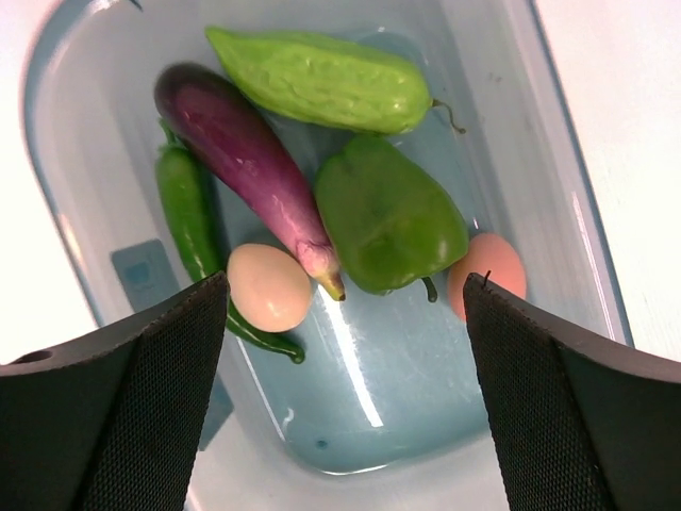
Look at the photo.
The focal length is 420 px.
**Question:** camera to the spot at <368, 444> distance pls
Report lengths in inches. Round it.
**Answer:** 12 in

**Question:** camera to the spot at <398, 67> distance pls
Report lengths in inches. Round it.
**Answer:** 9 in

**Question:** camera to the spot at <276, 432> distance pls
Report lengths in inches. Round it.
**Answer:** 12 in

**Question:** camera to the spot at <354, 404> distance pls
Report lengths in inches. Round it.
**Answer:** 12 in

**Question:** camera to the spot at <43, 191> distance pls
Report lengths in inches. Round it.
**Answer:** 12 in

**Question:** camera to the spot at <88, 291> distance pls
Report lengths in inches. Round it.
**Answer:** 12 in

